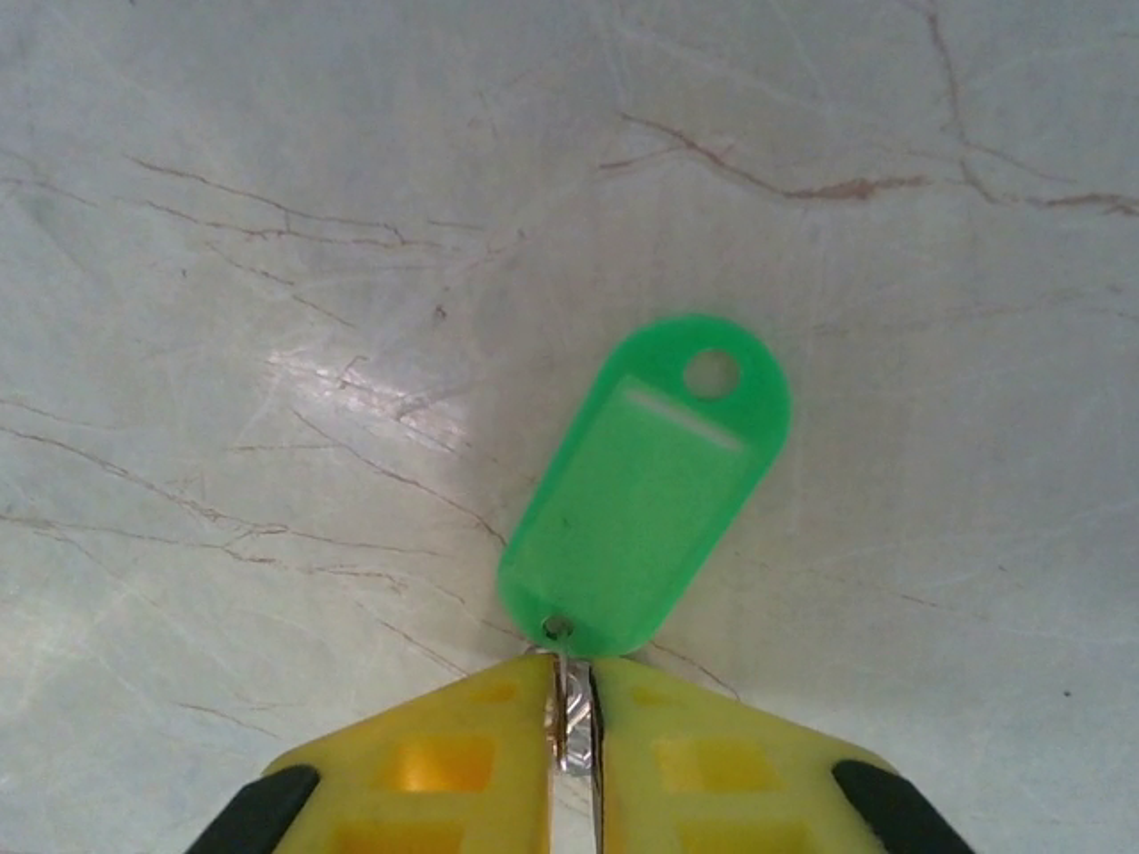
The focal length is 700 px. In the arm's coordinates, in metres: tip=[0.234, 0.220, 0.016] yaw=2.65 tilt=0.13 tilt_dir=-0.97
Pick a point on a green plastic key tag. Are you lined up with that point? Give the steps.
Green plastic key tag: pixel (678, 431)
Going straight down, the gripper lands at: (575, 675)
Offset right in the picture ≈ 0.012 m
Offset up in the picture ≈ 0.036 m
Picture right, in the arm's axes = (cos(yaw), sin(yaw)) = (cos(2.65), sin(2.65)) = (-0.882, 0.472)
Picture up, in the arm's axes = (-sin(yaw), cos(yaw)) = (-0.472, -0.882)
Move = offset right * picture right + offset up * picture up = 0.012 * (-0.882, 0.472) + 0.036 * (-0.472, -0.882) = (-0.028, -0.026) m
Target = tip + move = (0.234, 0.220) + (-0.028, -0.026) = (0.206, 0.194) m
Distance to move = sqrt((-0.028)^2 + (-0.026)^2) = 0.038 m
Lined up (within 0.02 m)? 0.038 >= 0.02, so no
